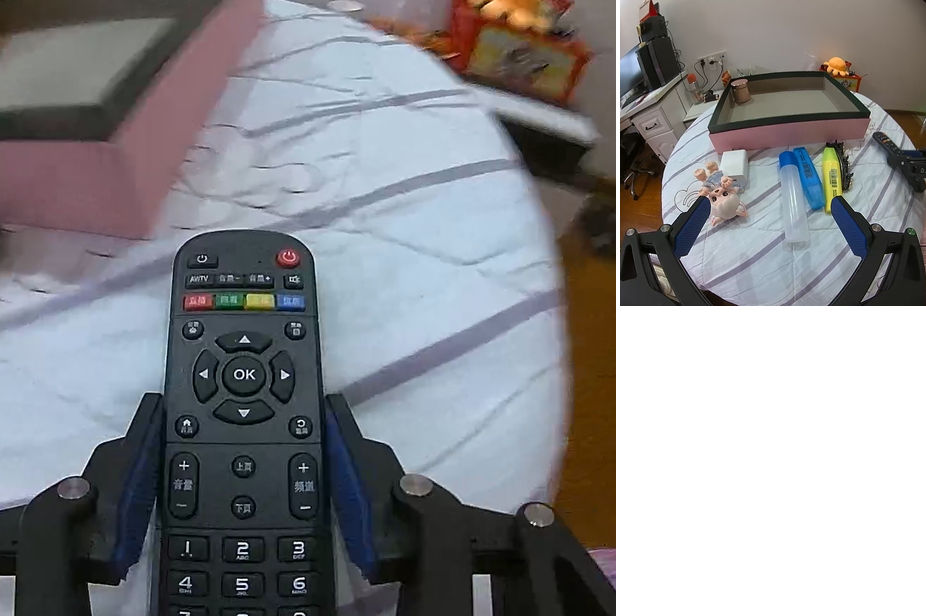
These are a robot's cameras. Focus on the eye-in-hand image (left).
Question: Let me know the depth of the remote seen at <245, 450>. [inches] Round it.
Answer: It's 4in away.

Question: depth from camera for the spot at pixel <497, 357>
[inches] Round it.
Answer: That's 6in.

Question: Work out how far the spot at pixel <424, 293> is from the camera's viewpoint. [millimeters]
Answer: Around 156mm.

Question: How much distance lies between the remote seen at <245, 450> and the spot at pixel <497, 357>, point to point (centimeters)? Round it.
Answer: Looks like 9cm.

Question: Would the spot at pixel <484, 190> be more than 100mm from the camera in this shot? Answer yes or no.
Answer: yes

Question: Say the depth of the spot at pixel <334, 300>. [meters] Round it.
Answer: It's roughly 0.15m from the lens.

